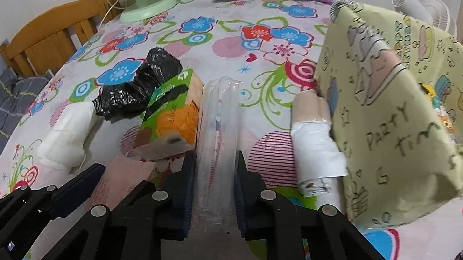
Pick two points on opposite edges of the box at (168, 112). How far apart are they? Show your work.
Actual span ≈ 6.9 cm
Opposite edges: (162, 158), (174, 76)
Span in the image = sqrt((174 - 162)^2 + (158 - 76)^2) = 83 px
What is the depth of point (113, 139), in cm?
18.7
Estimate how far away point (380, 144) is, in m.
0.07
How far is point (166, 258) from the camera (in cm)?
10.4
